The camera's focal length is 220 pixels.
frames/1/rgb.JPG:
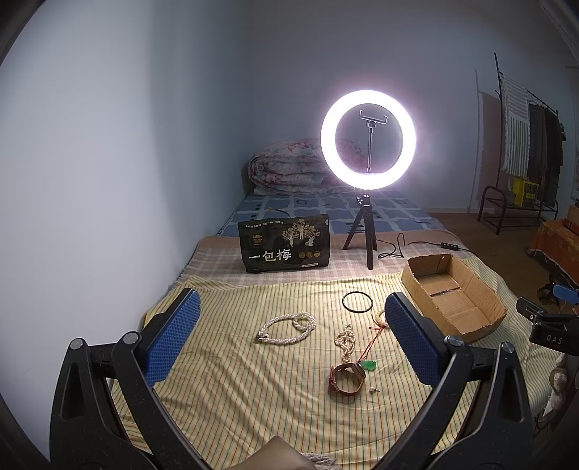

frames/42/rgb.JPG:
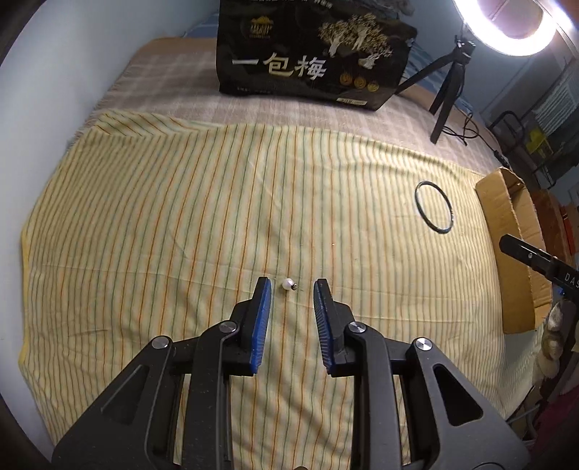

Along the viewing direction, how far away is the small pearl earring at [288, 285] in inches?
About 6.5 in
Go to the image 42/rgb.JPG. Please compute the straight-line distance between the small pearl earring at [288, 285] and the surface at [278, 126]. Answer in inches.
About 6.4 in
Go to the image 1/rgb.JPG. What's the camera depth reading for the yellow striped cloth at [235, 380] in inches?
About 11.8 in
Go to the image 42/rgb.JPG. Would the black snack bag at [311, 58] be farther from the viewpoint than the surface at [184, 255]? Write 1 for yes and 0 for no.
1
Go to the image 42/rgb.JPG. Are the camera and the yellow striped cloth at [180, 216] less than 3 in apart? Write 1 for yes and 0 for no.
0
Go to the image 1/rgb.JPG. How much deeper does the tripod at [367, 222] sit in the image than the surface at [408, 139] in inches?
About 3.9 in
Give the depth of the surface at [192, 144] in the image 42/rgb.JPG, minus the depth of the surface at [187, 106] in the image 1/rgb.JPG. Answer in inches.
-16.1 in
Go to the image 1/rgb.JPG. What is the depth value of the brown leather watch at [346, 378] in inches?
About 11.8 in
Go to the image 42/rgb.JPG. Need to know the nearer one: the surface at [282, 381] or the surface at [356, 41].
The surface at [282, 381]
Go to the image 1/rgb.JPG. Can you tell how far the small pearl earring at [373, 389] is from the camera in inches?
About 10.5 in
